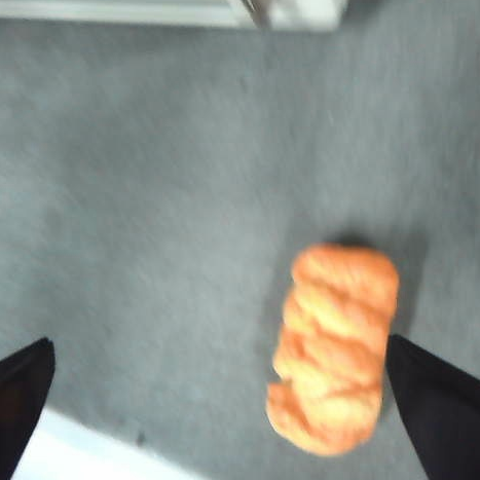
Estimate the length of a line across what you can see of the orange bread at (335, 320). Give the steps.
Physical size ~ 10.7 cm
Edge pixels: (316, 454), (347, 247)
Size in the image = sqrt((347 - 316)**2 + (454 - 247)**2) = 209 px
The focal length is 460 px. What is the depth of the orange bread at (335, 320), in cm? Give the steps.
Depth = focal length * physical size / size in the image = 460 * 10.7 / 209 = 23.6 cm
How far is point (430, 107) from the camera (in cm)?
27.1
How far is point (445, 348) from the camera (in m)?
0.253
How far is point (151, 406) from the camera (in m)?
0.311
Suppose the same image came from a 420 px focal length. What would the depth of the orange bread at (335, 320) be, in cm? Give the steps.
Depth = focal length * physical size / size in the image = 420 * 10.7 / 209 = 21.5 cm
